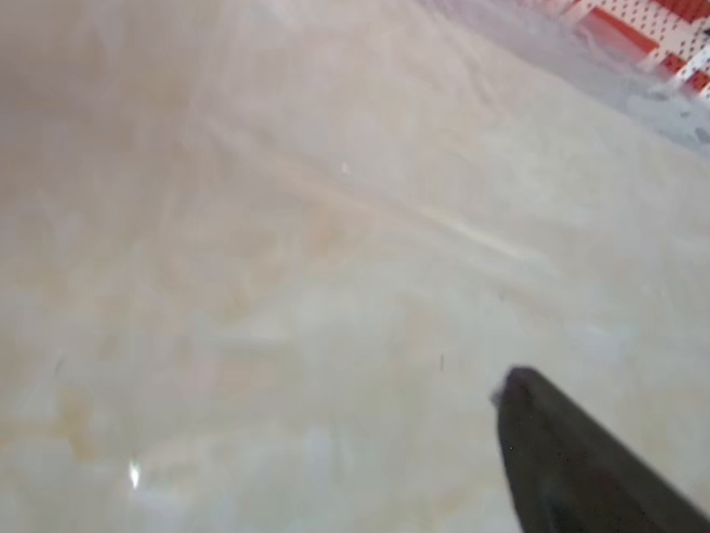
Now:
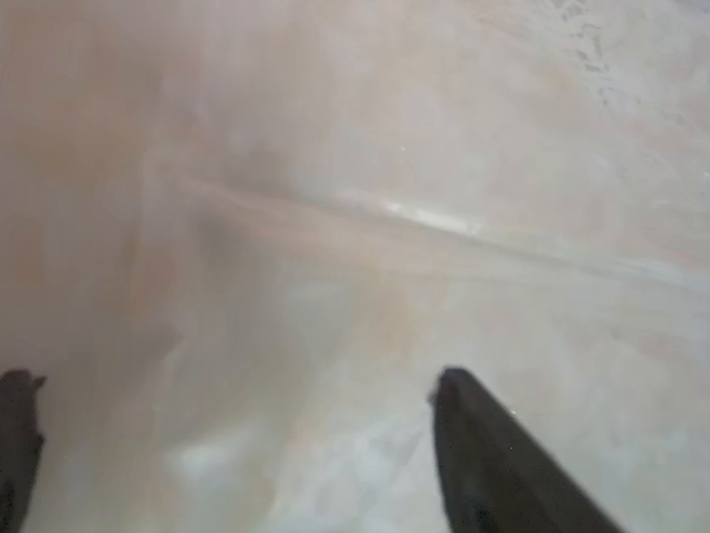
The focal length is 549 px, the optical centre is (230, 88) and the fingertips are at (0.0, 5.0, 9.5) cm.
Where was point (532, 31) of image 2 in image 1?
[453, 89]
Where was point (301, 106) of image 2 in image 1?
[286, 98]
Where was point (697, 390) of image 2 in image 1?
[570, 353]
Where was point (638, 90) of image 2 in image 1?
[538, 144]
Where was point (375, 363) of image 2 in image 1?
[318, 254]
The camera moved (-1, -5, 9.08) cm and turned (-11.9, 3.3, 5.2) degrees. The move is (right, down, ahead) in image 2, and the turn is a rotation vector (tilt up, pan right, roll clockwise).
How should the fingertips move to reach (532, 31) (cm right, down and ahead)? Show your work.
Match in image 1: (453, 89)
Lens distortion: small
Corrected for the turn = (453, 89) rotated by (11.9, -3.3, -5.2) degrees = (416, -44)
Disparity in x = 416 − 532 = -116 px
Pixels from centre = 416 − 230 = 186 px
Depth = (focal length × move right − pixels from centre × move ahead) / disparity = (549 × (-1) − 186 × 9.08) / (-116) = (-549 − 1688.88) / (-116) = -2237.88 / (-116) = 19.3 cm
Right of the camera = (x − centre x) × depth / focal length = (532 − 230) × 19.3 / 549 = 10.6 cm
Down from the camera = (y − centre y) × depth / focal length = (31 − 88) × 19.3 / 549 = -2.0 cm
Offset = (right, down, depth) − fingertips = (10.6, -2.0, 19.3) − (0.0, 5.0, 9.5) = (10.6, -7.0, 9.8) cm
Between the fingers? no
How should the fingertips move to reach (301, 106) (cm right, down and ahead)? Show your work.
Match in image 1: (286, 98)
Lens distortion: small
Corrected for the turn = (286, 98) rotated by (11.9, -3.3, -5.2) degrees = (250, -21)
Disparity in y = -21 − 106 = -127 px
Pixels from centre = -21 − 88 = -109 px
Depth = (focal length × move down − pixels from centre × move ahead) / disparity = (549 × (-5) − (-109) × 9.08) / (-127) = (-2745 − (-989.72)) / (-127) = -1755.28 / (-127) = 13.8 cm
Right of the camera = (x − centre x) × depth / focal length = (301 − 230) × 13.8 / 549 = 1.8 cm
Down from the camera = (y − centre y) × depth / focal length = (106 − 88) × 13.8 / 549 = 0.5 cm
Offset = (right, down, depth) − fingertips = (1.8, 0.5, 13.8) − (0.0, 5.0, 9.5) = (1.8, -4.5, 4.3) cm
Between the fingers? no
